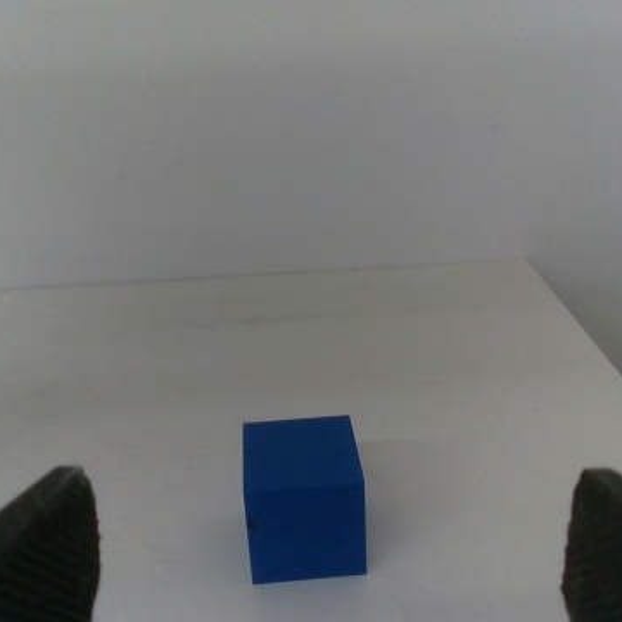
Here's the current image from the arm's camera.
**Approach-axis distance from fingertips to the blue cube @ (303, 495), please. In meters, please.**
Something like 0.169 meters.

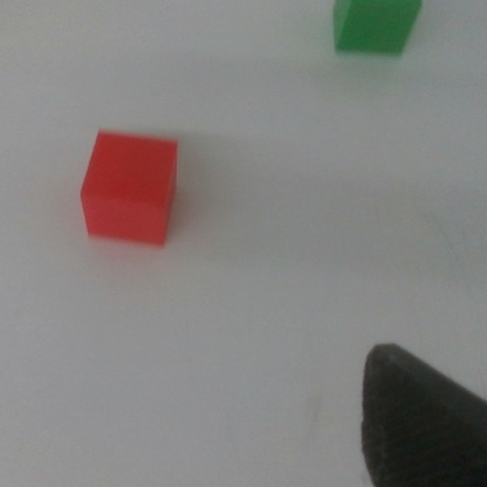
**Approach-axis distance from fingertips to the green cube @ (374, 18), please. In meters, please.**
Something like 0.375 meters.

